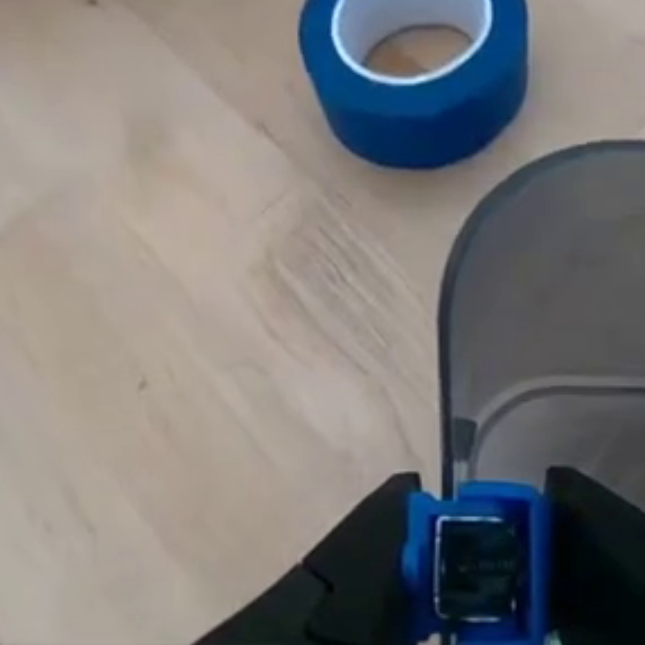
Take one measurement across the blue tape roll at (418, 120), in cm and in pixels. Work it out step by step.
Actual span ≈ 5.7 cm
Opposite edges: (305, 66), (526, 66)
Apparent span = 526 − 305 = 221 px
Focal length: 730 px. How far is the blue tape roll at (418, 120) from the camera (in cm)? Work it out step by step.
Distance = focal length × actual span / apparent span = 730 × 5.7 / 221 = 18.8 cm
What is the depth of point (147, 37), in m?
0.231
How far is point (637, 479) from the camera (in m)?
0.164
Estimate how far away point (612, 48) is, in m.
0.205
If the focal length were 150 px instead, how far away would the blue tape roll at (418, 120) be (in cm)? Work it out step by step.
Distance = focal length × actual span / apparent span = 150 × 5.7 / 221 = 3.9 cm
